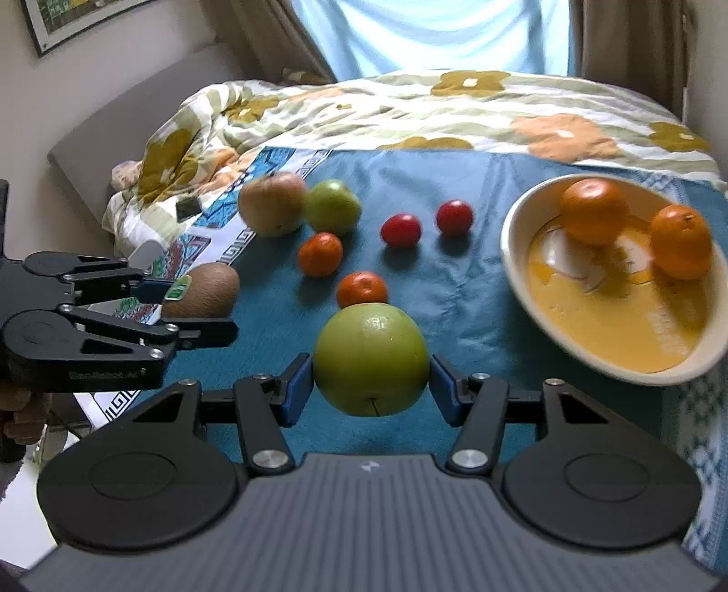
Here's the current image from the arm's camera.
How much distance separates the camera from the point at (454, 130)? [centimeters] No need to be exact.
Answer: 78 cm or so.
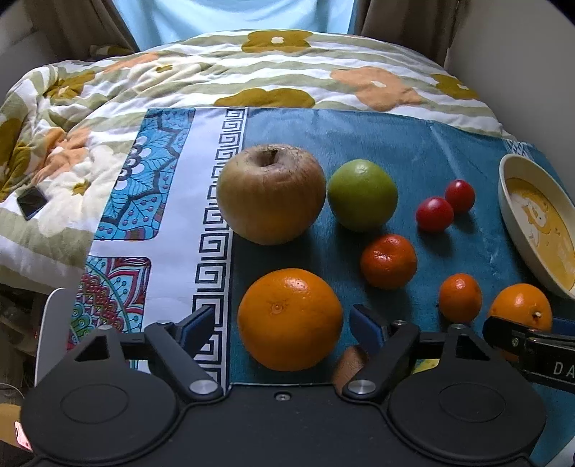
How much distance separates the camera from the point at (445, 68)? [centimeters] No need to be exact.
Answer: 100 cm or so.
